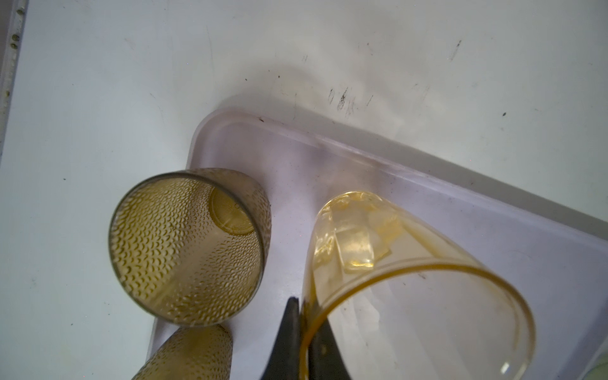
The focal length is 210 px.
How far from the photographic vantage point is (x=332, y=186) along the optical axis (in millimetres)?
171

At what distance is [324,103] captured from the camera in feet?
0.528

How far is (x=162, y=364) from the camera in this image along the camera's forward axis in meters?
0.151

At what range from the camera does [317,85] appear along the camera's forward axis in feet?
0.521

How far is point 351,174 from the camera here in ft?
0.553

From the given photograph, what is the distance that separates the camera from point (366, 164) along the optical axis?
16.7 centimetres

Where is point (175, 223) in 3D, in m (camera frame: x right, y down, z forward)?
(-0.084, 0.024, 0.140)

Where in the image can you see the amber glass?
(411, 295)

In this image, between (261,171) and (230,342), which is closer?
(261,171)

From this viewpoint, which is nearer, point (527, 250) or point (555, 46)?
point (555, 46)

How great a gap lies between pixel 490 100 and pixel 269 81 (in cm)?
16.5

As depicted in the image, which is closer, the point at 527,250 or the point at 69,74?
the point at 69,74

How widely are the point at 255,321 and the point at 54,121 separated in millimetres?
225

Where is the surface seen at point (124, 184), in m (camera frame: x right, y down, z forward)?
(-0.146, -0.001, 0.175)

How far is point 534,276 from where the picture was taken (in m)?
0.184

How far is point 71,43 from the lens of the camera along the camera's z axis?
155 mm

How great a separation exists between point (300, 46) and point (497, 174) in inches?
7.01

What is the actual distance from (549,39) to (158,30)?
27.8cm
